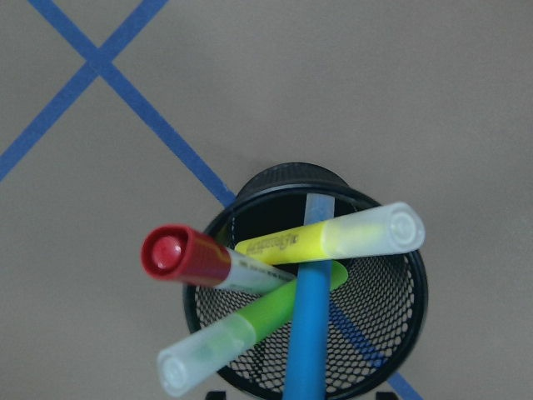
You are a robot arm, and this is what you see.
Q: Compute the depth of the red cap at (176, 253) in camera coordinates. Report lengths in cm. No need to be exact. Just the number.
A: 10
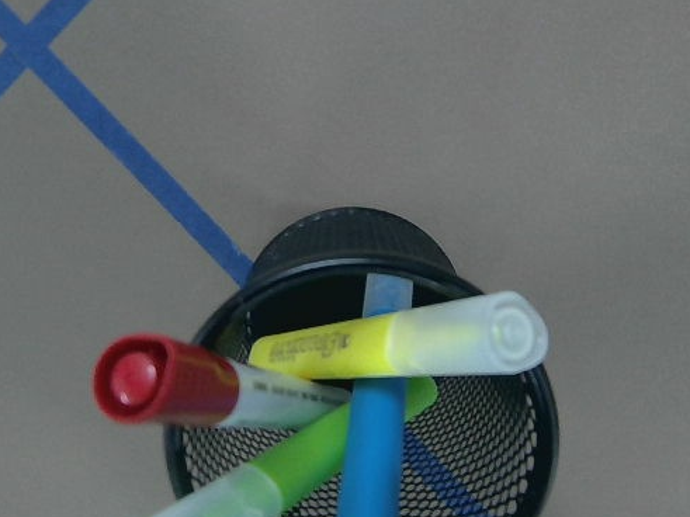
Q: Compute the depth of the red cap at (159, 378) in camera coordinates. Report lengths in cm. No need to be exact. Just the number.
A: 11
